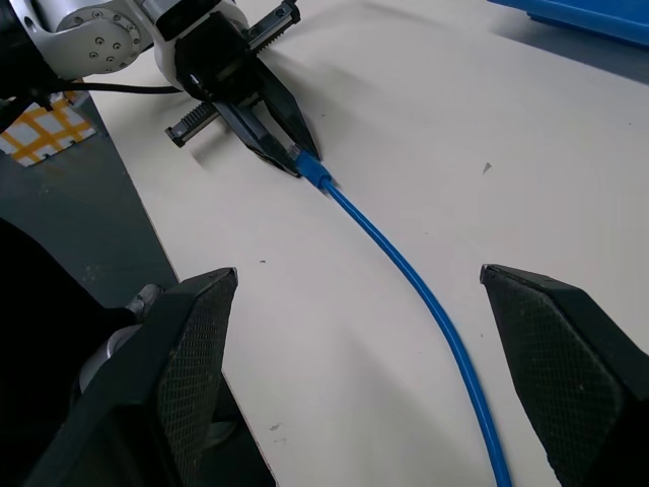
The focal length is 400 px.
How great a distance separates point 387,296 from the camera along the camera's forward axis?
0.18 meters

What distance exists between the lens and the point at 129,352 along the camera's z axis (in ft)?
0.21

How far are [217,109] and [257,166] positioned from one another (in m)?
0.04

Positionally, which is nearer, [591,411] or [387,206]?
[591,411]

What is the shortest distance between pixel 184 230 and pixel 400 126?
142 mm

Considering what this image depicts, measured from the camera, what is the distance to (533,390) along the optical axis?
0.08 meters

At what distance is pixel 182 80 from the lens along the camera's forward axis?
0.25 metres

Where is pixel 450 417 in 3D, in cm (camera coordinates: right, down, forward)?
(4.9, 6.5, 14.7)

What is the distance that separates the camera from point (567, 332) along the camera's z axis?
6.8 centimetres

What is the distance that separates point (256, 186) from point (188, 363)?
18.1cm

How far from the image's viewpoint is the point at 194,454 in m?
0.07

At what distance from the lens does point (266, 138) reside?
238 millimetres

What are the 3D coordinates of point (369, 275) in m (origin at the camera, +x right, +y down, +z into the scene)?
(0.023, 0.015, 0.187)

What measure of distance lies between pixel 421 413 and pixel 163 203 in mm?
200

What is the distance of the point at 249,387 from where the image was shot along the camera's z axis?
179mm

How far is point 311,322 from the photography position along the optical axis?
0.18 meters

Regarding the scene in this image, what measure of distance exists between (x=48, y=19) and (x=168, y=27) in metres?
0.10

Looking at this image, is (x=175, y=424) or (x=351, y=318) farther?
(x=351, y=318)

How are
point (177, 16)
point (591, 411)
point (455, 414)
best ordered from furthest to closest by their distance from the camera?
point (177, 16), point (455, 414), point (591, 411)

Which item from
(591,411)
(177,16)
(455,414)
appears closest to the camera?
(591,411)

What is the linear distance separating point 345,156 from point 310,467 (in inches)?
6.12

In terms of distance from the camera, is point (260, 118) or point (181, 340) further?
point (260, 118)

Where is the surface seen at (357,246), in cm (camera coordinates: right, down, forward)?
(1.9, 0.1, 19.7)
